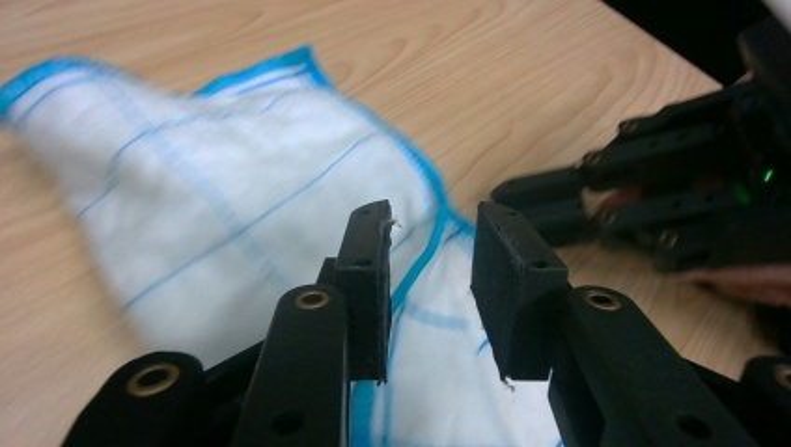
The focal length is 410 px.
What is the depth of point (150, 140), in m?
0.158
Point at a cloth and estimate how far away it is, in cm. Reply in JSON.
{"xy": [215, 179], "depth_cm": 16.0}
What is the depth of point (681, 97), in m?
0.316
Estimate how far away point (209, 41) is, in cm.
22.6
